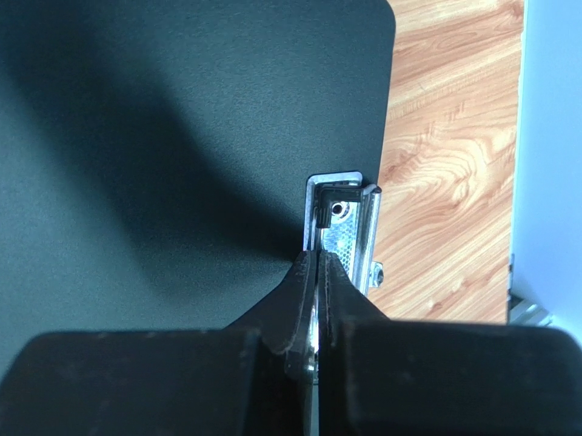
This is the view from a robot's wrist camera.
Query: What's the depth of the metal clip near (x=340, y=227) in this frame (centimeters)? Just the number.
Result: 14.8
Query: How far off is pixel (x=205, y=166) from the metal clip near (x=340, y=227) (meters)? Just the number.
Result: 0.054
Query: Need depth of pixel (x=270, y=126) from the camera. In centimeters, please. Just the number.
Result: 14.4
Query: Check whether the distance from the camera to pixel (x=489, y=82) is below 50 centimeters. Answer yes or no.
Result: yes
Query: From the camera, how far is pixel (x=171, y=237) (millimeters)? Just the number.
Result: 144
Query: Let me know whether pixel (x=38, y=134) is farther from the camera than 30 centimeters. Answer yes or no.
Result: no
